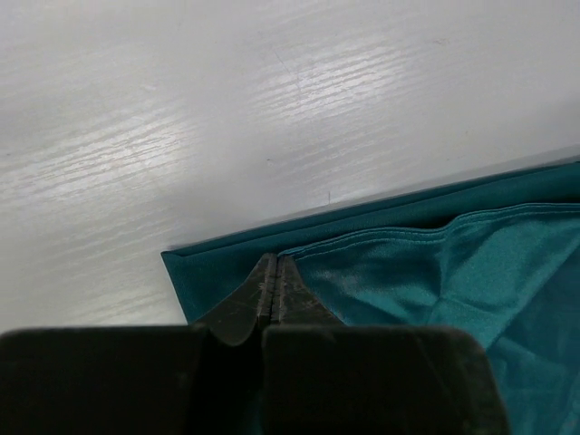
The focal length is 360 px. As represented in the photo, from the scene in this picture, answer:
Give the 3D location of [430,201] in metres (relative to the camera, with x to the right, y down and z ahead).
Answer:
(0.069, -0.010, 0.176)

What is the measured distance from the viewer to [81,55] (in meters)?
0.132

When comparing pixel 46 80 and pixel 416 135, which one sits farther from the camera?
pixel 416 135

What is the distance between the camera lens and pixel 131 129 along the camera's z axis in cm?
14.2

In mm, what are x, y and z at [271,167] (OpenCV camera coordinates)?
(-9, -25, 158)

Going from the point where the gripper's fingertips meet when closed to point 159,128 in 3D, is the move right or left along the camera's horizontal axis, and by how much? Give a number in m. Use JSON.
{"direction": "left", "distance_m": 0.049}

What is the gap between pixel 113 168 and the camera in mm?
145

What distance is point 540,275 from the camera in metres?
0.199

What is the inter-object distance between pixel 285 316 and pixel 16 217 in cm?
12.8

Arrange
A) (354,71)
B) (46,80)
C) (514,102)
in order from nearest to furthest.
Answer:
(46,80)
(354,71)
(514,102)

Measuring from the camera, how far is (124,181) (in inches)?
5.80

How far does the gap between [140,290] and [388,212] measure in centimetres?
12.3

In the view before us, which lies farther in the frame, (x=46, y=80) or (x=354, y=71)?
(x=354, y=71)

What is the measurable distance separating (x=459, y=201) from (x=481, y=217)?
0.015 meters

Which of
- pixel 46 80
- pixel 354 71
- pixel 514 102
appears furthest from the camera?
pixel 514 102

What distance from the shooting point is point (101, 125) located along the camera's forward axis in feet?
0.458

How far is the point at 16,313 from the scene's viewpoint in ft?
0.500

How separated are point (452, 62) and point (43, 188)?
18.5 centimetres

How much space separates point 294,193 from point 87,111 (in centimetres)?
9.1

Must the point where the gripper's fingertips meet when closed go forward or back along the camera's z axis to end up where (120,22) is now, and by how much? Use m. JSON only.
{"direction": "back", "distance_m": 0.018}

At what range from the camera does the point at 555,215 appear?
192 millimetres

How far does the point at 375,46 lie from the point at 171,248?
0.415ft

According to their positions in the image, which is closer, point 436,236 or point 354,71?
point 354,71

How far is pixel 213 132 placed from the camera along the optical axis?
14.9 cm

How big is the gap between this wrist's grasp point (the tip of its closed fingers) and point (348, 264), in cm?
4.3

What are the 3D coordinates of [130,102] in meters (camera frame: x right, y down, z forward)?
(-0.064, -0.047, 0.140)

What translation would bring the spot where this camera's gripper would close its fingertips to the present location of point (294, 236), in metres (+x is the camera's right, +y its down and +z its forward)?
(0.007, -0.010, 0.017)
